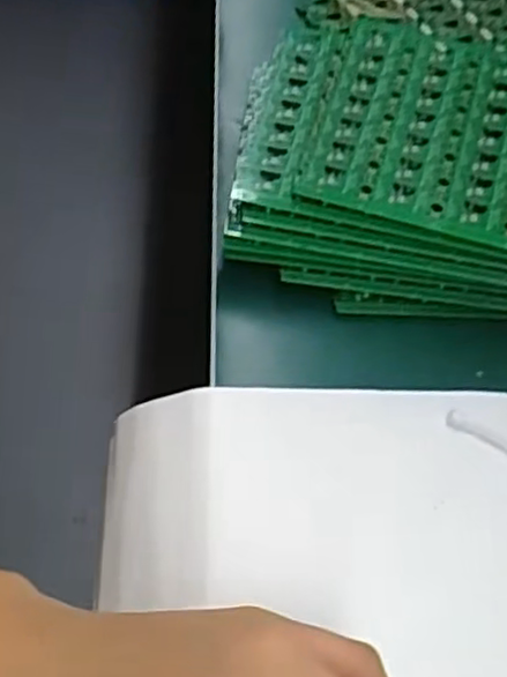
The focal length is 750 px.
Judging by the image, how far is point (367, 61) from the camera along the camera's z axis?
39.0 centimetres

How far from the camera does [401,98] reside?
378mm

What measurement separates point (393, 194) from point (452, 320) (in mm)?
66

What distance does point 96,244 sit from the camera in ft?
6.303

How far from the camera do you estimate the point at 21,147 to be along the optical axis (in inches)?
78.28

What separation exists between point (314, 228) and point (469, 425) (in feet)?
0.356

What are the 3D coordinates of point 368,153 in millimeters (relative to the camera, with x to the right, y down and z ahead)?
(48, -81, 359)

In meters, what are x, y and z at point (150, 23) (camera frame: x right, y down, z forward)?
(-0.248, -0.710, 1.780)

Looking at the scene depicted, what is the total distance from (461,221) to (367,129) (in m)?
0.063

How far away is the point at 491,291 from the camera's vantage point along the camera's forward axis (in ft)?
1.171

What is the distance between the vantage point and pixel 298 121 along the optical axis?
14.66 inches

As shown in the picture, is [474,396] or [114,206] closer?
[474,396]

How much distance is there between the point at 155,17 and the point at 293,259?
1.589m

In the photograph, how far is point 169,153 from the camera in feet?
6.077

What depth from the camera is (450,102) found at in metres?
0.381

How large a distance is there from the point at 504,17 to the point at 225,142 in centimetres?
19.2

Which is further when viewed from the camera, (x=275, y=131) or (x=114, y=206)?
(x=114, y=206)

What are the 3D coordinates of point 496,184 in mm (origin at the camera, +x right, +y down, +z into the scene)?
(101, -64, 356)

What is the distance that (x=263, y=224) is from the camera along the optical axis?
0.351 m

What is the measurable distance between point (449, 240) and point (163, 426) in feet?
0.481
